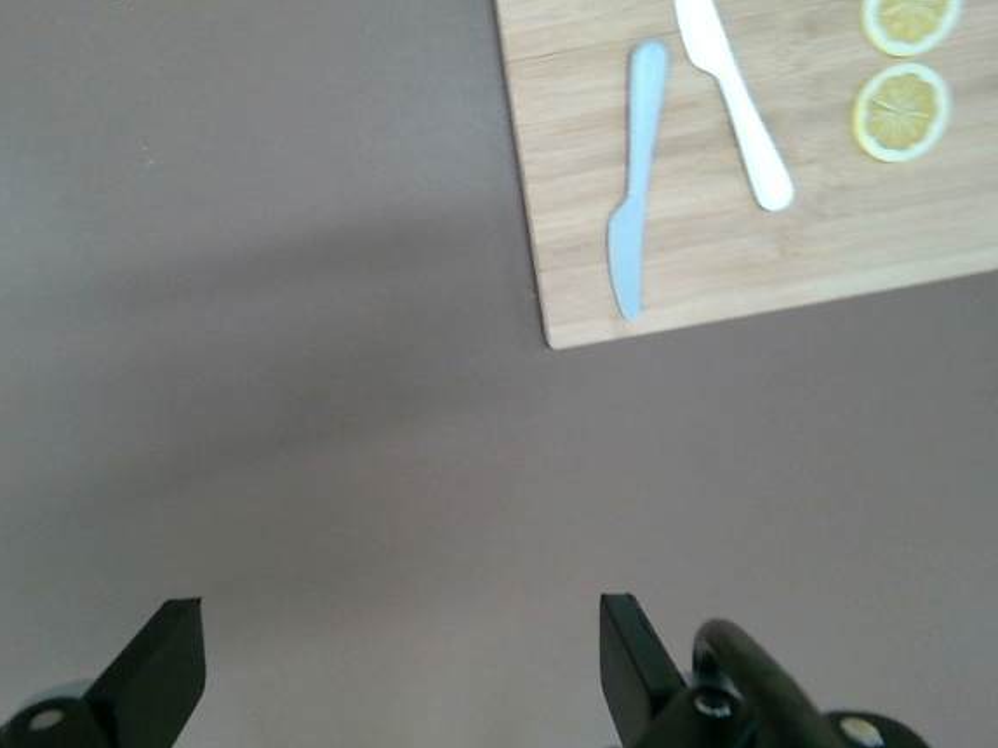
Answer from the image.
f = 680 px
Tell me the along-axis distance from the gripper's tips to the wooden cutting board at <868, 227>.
about 29.3 centimeters
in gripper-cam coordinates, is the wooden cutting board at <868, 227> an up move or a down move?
up
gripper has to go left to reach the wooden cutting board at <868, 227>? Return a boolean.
false
